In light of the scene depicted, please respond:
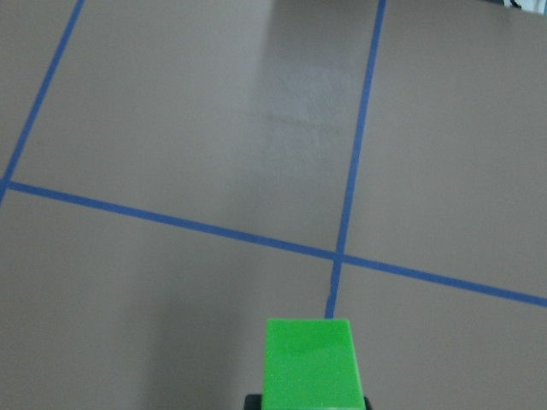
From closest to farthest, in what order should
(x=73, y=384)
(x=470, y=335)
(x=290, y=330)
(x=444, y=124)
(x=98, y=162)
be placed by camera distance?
(x=290, y=330) < (x=73, y=384) < (x=470, y=335) < (x=98, y=162) < (x=444, y=124)

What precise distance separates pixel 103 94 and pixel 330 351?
1.505 feet

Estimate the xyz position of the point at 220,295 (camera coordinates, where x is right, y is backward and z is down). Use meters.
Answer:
(-0.061, -0.443, 0.104)

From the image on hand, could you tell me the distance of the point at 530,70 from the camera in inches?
21.06

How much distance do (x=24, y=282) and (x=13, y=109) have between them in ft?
0.705

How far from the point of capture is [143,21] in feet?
1.728

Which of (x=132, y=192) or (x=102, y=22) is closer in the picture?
(x=132, y=192)

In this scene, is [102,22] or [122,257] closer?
[122,257]

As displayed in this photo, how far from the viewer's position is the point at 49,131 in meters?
0.482

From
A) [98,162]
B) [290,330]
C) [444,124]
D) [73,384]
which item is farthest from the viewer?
[444,124]

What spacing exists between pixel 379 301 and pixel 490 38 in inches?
15.61

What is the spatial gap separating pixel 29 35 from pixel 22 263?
11.77 inches

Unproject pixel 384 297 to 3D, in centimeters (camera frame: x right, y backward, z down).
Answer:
(12.5, -45.1, 10.7)

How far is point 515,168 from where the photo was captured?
1.633 feet

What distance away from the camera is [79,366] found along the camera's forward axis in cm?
41.8

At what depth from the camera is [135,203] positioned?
46.4cm

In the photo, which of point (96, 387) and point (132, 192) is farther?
point (132, 192)

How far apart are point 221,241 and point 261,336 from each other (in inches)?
4.55

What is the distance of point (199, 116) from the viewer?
0.496 m

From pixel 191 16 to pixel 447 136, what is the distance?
37.3 cm

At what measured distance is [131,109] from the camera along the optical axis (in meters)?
0.494

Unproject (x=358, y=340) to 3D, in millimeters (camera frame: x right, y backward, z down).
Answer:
(93, -438, 152)

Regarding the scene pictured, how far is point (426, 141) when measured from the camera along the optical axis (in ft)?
1.646
